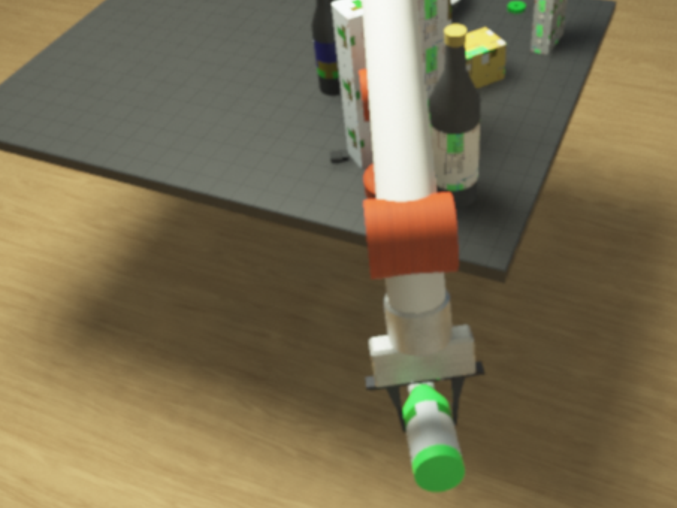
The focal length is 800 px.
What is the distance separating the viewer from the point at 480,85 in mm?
1492

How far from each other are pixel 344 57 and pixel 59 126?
625mm

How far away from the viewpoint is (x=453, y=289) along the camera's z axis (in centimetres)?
206.2

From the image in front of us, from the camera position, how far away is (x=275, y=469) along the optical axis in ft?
5.759

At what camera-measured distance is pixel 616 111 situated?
2.509m

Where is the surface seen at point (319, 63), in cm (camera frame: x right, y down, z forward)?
(-3.6, -35.6, 147.8)

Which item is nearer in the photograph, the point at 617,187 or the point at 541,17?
the point at 541,17

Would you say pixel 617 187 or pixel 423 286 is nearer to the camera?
pixel 423 286

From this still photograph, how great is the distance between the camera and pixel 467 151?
119.2cm

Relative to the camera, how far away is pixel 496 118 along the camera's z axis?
1.424m

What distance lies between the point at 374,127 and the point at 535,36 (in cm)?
87.7

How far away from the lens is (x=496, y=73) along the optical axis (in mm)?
1491

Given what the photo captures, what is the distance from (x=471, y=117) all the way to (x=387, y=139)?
0.417 metres

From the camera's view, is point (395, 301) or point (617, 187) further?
point (617, 187)

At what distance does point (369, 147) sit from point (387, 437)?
0.741 metres

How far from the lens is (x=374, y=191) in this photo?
1.270 metres

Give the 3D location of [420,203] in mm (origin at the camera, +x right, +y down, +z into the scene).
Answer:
(76, -46, 735)
